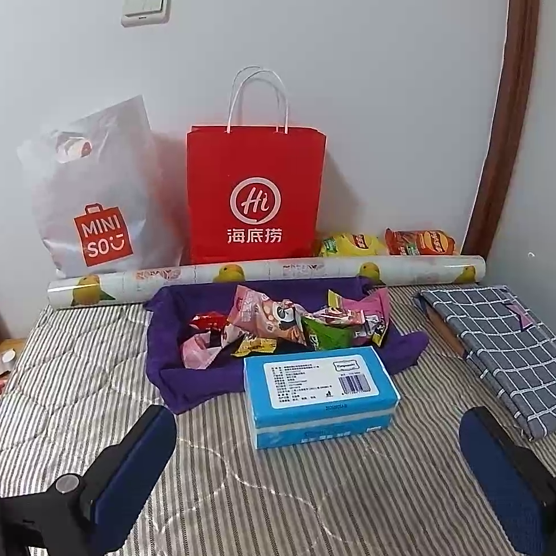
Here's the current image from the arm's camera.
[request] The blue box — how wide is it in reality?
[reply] 97 mm
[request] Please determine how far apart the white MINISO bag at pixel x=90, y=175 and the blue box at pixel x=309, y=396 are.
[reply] Roughly 439 mm.
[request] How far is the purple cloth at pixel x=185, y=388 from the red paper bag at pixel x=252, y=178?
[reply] It comes to 342 mm.
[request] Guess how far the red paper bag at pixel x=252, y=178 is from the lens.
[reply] The red paper bag at pixel x=252, y=178 sits about 530 mm away.
